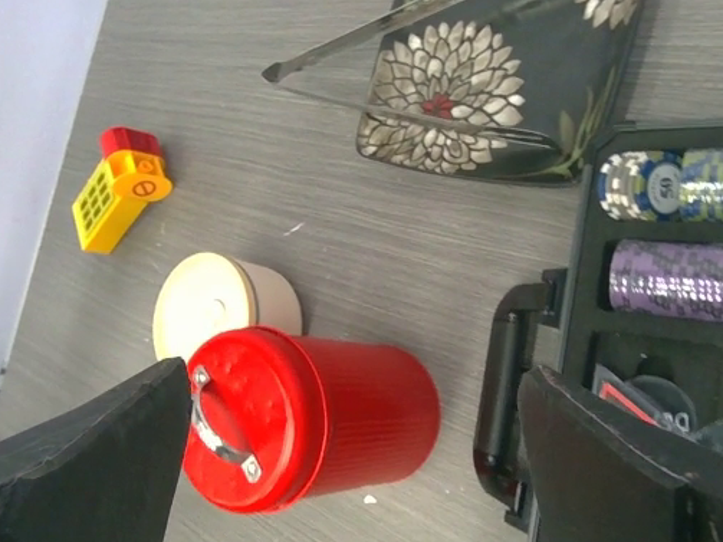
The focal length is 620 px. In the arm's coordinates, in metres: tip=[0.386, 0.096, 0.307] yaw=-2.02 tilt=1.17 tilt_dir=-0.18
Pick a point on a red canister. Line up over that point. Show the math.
Red canister: at (315, 421)
Where the gripper would land: (608, 417)
Gap right in the picture: about -0.123 m
Gap up in the picture: about -0.004 m
Picture right, in the arm's axes = (cos(yaw), sin(yaw)) = (cos(-2.02), sin(-2.02)) = (-0.434, -0.901)
Picture up, in the arm's axes = (-sin(yaw), cos(yaw)) = (0.901, -0.434)
Move = gap right * picture right + gap up * picture up = -0.123 * (-0.434, -0.901) + (-0.004) * (0.901, -0.434) = (0.050, 0.113) m
Target = tip + move = (0.386, 0.096) + (0.050, 0.113) = (0.436, 0.209) m
Length of the move = sqrt(0.050^2 + 0.113^2) = 0.124 m
Lined up to begin with (within 0.02 m)? 0.124 >= 0.02, so no
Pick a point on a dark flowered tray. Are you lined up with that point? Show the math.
Dark flowered tray: at (509, 62)
Where the gripper would land: (608, 417)
Gap right in the picture: about -0.041 m
Gap up in the picture: about 0.253 m
Picture right, in the arm's axes = (cos(yaw), sin(yaw)) = (cos(-2.02), sin(-2.02)) = (-0.434, -0.901)
Picture up, in the arm's axes = (-sin(yaw), cos(yaw)) = (0.901, -0.434)
Move = gap right * picture right + gap up * picture up = -0.041 * (-0.434, -0.901) + 0.253 * (0.901, -0.434) = (0.246, -0.073) m
Target = tip + move = (0.386, 0.096) + (0.246, -0.073) = (0.632, 0.023) m
Length of the move = sqrt(0.246^2 + (-0.073)^2) = 0.257 m
Lined up (within 0.02 m)? 0.257 >= 0.02, so no
